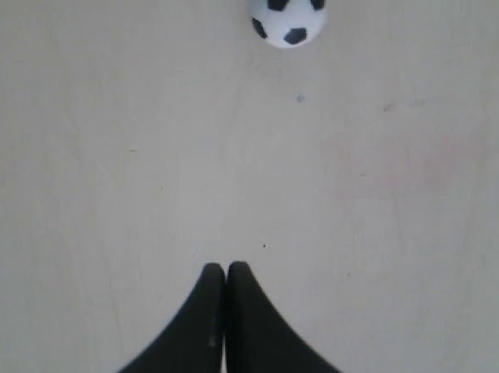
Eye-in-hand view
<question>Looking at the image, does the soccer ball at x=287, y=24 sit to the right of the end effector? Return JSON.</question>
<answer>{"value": true}</answer>
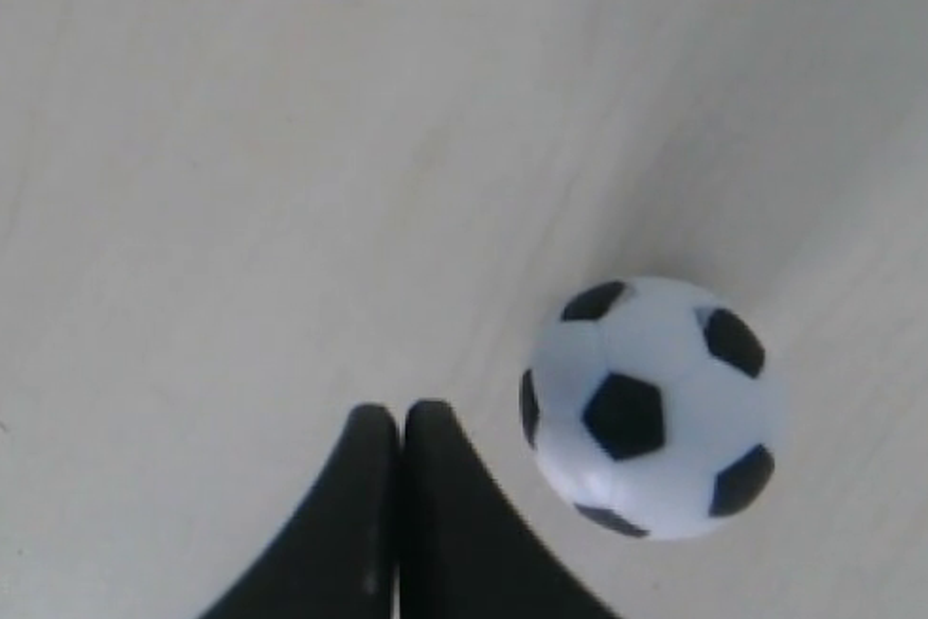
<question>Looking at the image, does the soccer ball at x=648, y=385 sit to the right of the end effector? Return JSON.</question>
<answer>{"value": true}</answer>
